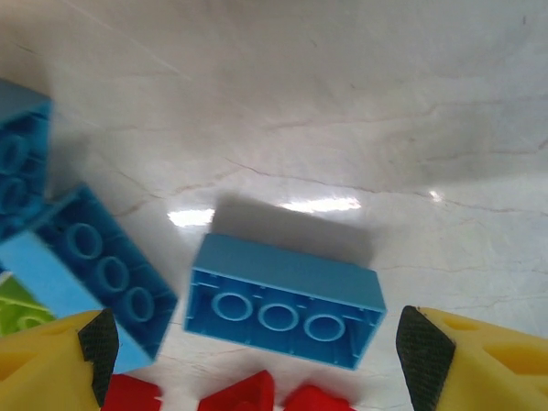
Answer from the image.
Please say if the blue brick at (5, 116) is on the left or right of the tool. Answer: Left.
how far up or down should you move the gripper, in its own frame, to line up on the blue brick at (5, 116) in centimetres? Answer: 4.7 centimetres up.
The blue lego at (266, 296) — how far ahead of the fingertips along the approach axis in centimetres? Answer: Approximately 2.7 centimetres.
